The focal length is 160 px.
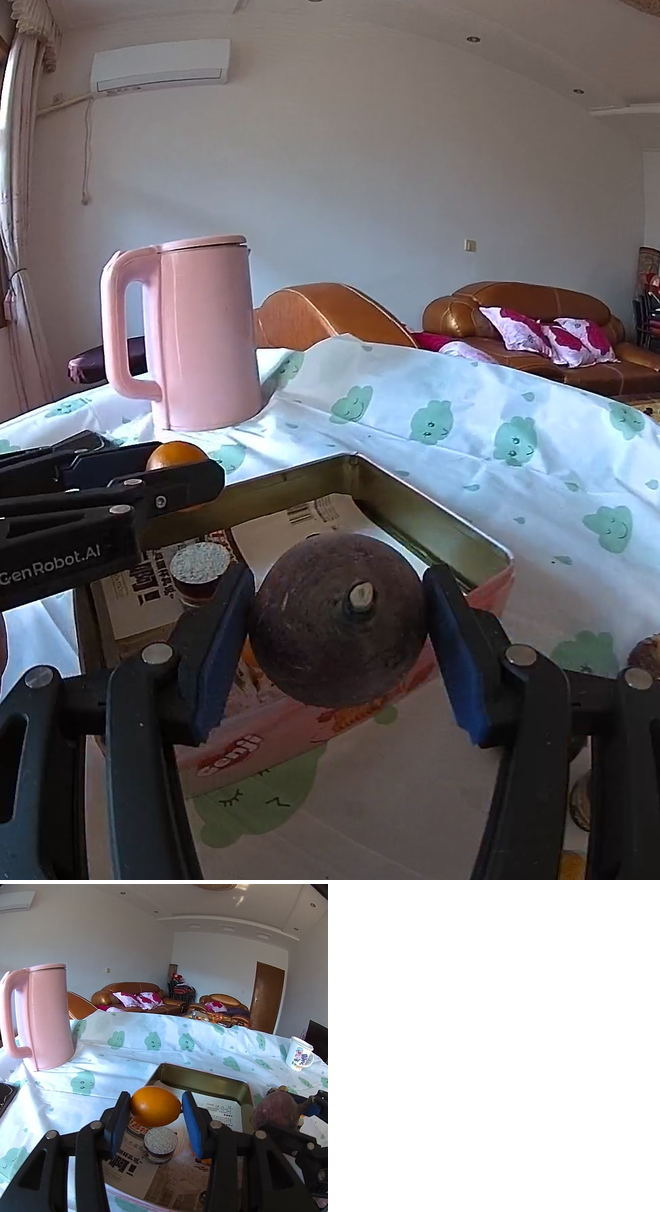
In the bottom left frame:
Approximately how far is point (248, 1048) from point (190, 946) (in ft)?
15.630

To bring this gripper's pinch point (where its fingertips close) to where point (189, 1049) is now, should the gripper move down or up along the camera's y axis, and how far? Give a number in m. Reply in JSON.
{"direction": "up", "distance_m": 0.037}

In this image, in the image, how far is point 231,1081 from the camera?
22.6 cm

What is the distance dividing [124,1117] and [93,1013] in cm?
38.9

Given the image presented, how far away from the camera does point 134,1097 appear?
10.9cm

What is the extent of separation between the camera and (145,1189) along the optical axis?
10.2 cm

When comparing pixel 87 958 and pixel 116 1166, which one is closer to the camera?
pixel 116 1166

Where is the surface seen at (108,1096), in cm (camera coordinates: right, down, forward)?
(-8.6, 7.4, 22.0)

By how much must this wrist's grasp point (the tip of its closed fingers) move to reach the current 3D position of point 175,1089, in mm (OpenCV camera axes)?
(27, 29, 127)

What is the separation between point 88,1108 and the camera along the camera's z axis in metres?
0.189

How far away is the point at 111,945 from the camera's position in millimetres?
2386

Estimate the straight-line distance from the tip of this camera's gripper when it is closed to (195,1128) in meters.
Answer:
0.058

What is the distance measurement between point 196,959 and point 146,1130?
4.874 m

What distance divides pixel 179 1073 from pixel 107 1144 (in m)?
0.194

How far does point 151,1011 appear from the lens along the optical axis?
2.669 m

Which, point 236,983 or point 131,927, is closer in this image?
point 131,927

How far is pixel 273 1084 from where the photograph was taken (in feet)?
0.974

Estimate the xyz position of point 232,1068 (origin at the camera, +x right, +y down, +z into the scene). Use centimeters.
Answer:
(16.8, 4.9, 34.9)

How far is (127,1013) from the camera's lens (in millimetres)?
444

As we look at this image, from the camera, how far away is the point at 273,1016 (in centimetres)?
358.0

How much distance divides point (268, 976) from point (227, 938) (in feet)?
5.305

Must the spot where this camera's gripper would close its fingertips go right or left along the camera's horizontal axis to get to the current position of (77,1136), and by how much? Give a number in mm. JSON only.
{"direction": "left", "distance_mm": 37}

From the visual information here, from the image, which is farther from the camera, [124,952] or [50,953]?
[124,952]

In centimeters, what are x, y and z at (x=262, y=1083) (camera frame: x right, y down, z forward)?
(23.1, 7.9, 30.2)

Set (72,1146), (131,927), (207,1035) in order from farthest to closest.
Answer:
(131,927)
(207,1035)
(72,1146)

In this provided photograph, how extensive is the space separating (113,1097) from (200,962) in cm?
479.2

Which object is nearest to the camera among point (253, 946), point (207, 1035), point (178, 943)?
point (207, 1035)
